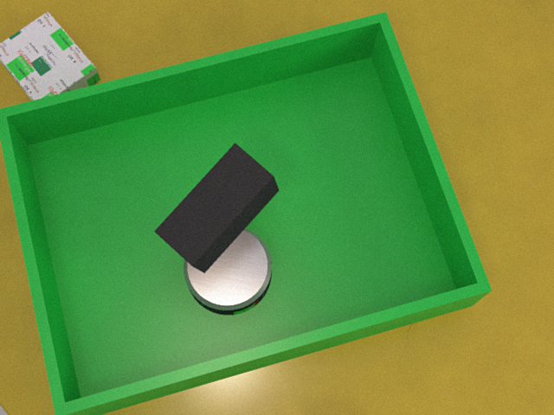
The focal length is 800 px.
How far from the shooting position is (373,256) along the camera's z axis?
0.807 meters

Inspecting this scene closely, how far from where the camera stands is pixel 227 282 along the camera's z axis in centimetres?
76.1

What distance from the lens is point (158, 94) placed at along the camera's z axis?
81.8cm

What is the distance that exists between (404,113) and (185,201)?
250 mm

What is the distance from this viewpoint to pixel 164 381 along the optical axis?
2.280 feet

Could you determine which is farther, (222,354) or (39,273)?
(222,354)

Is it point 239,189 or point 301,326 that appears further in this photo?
point 301,326

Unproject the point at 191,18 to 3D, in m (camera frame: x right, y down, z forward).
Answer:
(-0.095, -0.211, 0.892)

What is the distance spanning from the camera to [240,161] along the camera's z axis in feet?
2.333

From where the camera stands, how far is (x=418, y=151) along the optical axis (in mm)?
797

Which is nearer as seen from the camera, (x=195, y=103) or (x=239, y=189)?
(x=239, y=189)

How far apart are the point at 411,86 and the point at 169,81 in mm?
240

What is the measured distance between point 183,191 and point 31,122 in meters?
0.166

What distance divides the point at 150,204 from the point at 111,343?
14.6 cm

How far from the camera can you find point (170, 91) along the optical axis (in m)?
0.818

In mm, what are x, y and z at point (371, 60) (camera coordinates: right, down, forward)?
(104, -161, 875)

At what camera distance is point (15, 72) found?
837 mm
